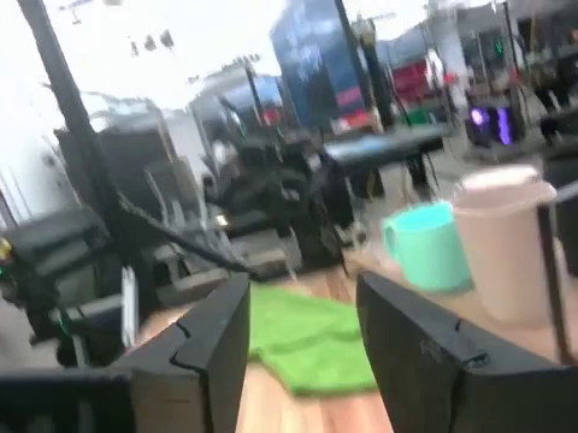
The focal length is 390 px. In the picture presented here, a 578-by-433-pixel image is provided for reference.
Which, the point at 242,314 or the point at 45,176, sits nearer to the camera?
the point at 242,314

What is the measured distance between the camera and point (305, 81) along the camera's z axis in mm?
1309

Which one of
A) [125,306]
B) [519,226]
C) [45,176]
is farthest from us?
[45,176]

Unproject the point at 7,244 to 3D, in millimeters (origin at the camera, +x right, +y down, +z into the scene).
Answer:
(-579, 58, 764)

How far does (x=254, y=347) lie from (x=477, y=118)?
15.664 ft

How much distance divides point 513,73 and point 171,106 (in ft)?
12.121

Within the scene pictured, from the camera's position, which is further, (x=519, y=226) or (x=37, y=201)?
(x=37, y=201)

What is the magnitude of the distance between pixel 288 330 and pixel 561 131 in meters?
4.831

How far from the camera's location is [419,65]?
4.529 meters

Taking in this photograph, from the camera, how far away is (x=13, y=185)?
3.493 metres

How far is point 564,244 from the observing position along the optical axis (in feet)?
1.425

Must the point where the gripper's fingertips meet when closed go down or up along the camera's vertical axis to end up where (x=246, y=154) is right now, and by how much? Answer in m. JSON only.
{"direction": "up", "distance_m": 0.121}

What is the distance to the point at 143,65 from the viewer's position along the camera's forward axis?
3499mm

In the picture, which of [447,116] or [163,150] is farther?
[447,116]

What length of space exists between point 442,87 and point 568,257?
4.628 meters

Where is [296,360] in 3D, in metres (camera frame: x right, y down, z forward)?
(0.009, 0.180, 0.489)

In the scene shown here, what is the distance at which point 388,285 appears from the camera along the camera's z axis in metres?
0.095

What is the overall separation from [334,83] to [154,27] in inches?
115.04

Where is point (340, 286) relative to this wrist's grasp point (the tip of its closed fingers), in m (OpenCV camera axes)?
(0.083, 0.102, 0.571)

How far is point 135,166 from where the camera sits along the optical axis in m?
3.762

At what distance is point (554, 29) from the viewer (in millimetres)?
4226

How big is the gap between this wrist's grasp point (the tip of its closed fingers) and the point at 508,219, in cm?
29.7

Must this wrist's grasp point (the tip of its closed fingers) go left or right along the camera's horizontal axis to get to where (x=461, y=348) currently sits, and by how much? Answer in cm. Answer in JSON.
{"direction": "right", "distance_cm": 2.4}

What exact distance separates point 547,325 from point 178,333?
405 mm

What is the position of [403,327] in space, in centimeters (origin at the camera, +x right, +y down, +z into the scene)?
(2.2, 2.2, 7.7)

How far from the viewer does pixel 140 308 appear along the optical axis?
0.788 meters

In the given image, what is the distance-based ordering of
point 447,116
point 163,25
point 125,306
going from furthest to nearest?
point 447,116 → point 163,25 → point 125,306
